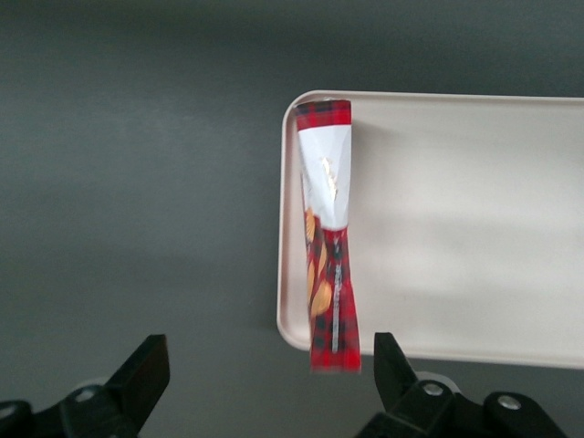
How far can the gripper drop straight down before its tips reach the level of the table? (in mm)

211 mm

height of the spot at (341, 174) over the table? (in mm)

108 mm

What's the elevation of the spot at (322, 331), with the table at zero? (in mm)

106 mm

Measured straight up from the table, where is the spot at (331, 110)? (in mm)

102 mm

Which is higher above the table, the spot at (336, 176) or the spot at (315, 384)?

the spot at (336, 176)

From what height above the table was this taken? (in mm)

362 mm

